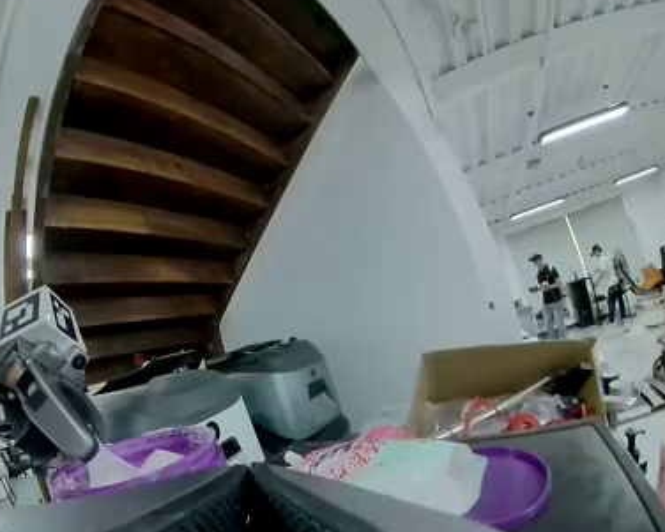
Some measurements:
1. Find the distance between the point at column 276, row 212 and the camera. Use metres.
1.639
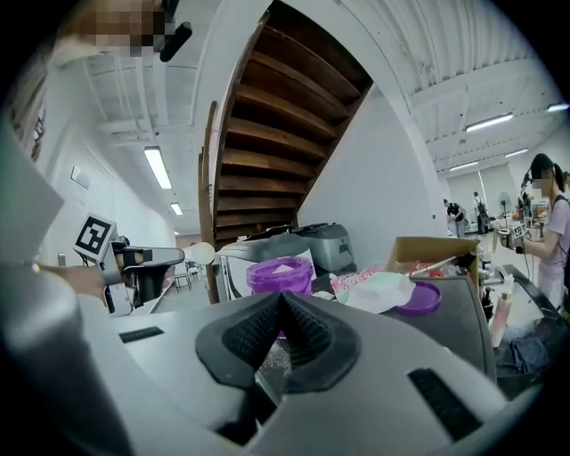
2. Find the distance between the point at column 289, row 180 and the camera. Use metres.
1.696
